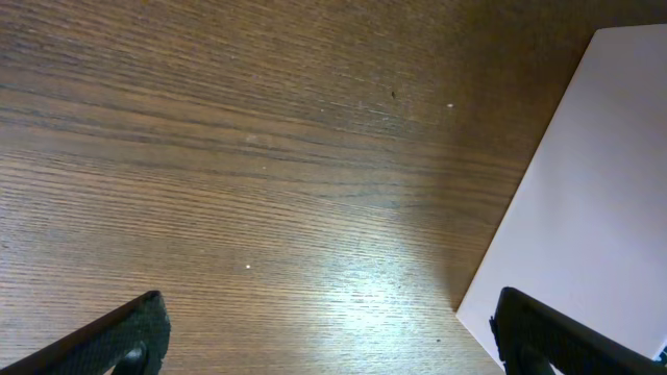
the spot at pixel (503, 170) depth from viewpoint - 19.9 cm
range to the spot at pixel (566, 77) - 18.9 cm
range to the spot at pixel (105, 231) - 14.7 cm
viewer distance to the spot at pixel (273, 268) - 17.8 cm
